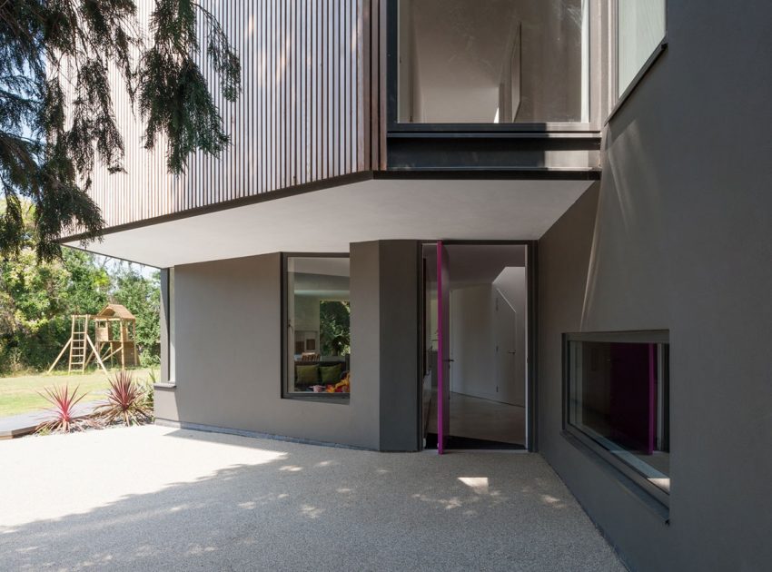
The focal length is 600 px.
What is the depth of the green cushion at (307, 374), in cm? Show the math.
Endpoints: (295, 374), (319, 374)
True size ~ 32.0 cm
Size in the image = 319 - 295 = 24 px
Depth = focal length * true size / size in the image = 600 * 32.0 / 24 = 800.0 cm
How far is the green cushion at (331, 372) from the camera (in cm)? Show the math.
Endpoints: (318, 369), (344, 369)
True size ~ 33.9 cm
Size in the image = 344 - 318 = 26 px
Depth = focal length * true size / size in the image = 600 * 33.9 / 26 = 782.3 cm
